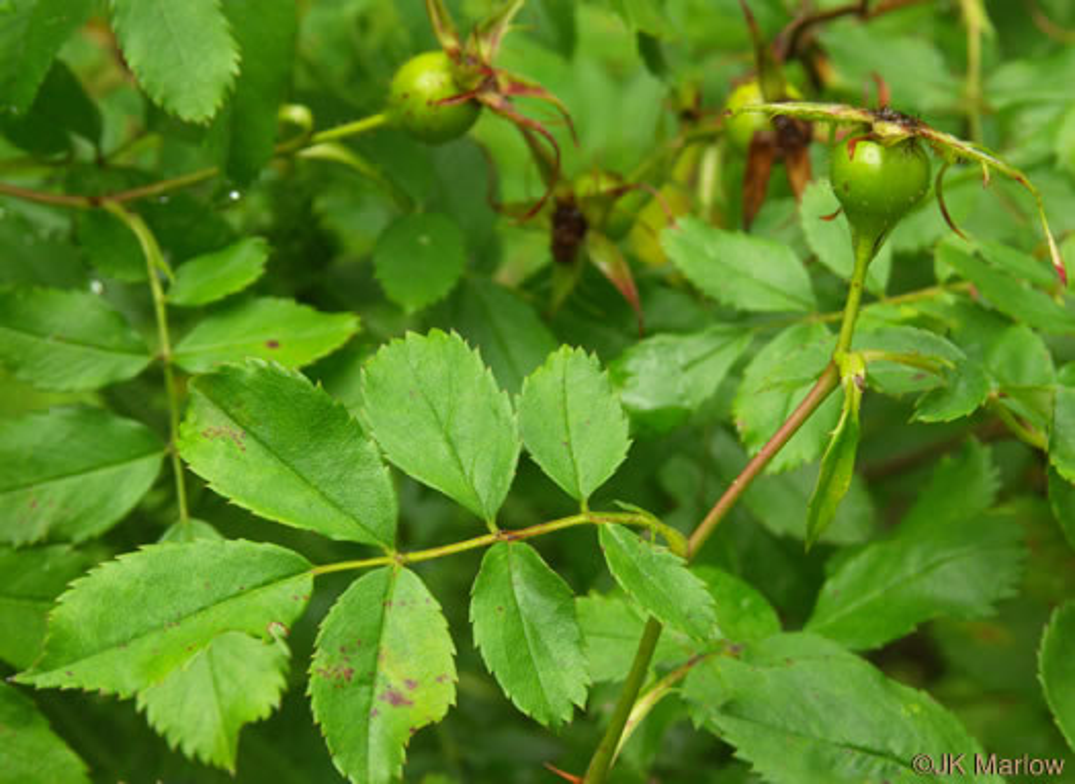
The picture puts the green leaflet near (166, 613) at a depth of 16.9 cm.
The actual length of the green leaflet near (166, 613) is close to 3.2 cm.
